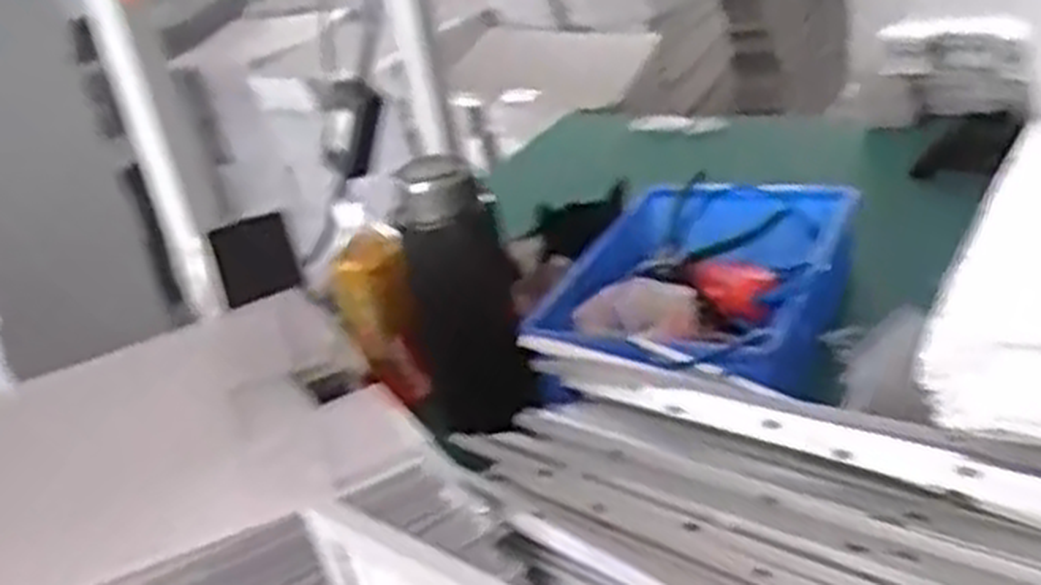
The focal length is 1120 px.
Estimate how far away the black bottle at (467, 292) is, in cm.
91.4
